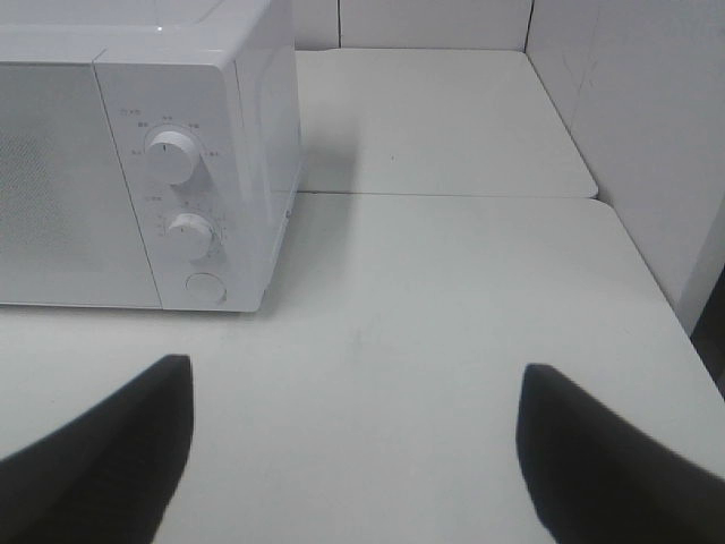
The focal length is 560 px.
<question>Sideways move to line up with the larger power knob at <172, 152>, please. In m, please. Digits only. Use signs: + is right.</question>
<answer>-0.132</answer>
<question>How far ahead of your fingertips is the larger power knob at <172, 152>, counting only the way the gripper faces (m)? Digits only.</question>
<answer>0.317</answer>
